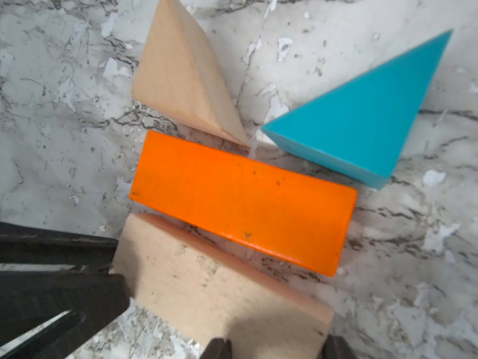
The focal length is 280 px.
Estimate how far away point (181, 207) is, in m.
0.105
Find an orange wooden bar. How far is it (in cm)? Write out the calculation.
Pixel: (282, 212)
Edges: (231, 239), (253, 160)
Span in the image = sqrt((253 - 231)**2 + (239 - 160)**2) = 82 px
Physical span ~ 2.7 cm
Depth = focal length * physical span / span in the image = 280 * 2.7 / 82 = 9.2 cm
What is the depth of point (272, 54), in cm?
11.5
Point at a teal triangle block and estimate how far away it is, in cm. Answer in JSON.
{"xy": [348, 129], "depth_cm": 7.7}
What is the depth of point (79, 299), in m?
0.083
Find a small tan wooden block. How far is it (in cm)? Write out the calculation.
Pixel: (202, 289)
Edges: (116, 252), (316, 358)
Span in the image = sqrt((316 - 116)**2 + (358 - 252)**2) = 226 px
Physical span ~ 8.1 cm
Depth = focal length * physical span / span in the image = 280 * 8.1 / 226 = 10.0 cm
